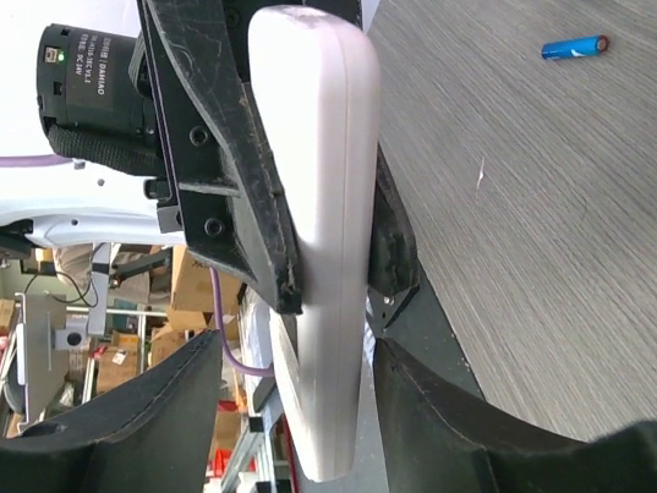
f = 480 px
Do we move right or left to line up with the blue battery at pixel column 585, row 45? Confirmed: right.
